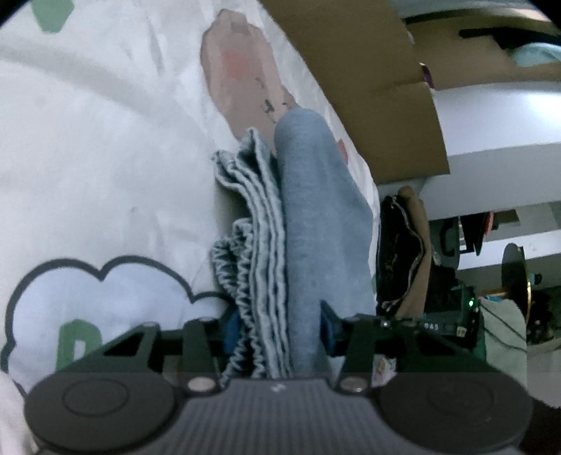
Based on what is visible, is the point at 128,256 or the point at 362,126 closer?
the point at 128,256

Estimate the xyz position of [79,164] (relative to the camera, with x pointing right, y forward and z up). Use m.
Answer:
(-0.092, 0.088, 0.037)

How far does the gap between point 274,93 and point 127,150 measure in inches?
7.58

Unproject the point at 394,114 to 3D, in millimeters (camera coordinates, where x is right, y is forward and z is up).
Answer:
(225, 424, 253)

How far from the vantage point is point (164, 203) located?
0.430ft

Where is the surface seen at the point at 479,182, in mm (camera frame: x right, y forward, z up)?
(537, 529, 167)

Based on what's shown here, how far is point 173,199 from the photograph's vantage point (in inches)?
5.38

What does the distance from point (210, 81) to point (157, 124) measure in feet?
0.225

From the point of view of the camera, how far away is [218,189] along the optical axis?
167 millimetres

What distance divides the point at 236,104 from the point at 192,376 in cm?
19.9

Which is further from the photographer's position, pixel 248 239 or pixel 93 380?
pixel 248 239

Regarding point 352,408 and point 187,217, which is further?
point 187,217

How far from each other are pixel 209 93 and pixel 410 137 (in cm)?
44.9

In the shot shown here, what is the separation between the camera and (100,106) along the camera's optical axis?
9.5 centimetres

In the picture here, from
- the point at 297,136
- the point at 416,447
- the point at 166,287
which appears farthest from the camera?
the point at 297,136

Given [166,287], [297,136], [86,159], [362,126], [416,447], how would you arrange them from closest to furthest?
[416,447], [86,159], [166,287], [297,136], [362,126]

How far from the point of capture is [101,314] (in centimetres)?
9.4

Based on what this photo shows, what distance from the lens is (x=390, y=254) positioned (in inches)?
19.80

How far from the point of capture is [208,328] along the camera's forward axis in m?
0.099

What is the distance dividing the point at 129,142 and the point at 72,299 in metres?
0.083

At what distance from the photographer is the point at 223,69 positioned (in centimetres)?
17.8

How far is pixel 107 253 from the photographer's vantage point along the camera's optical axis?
10.0 centimetres

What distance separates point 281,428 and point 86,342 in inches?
3.73
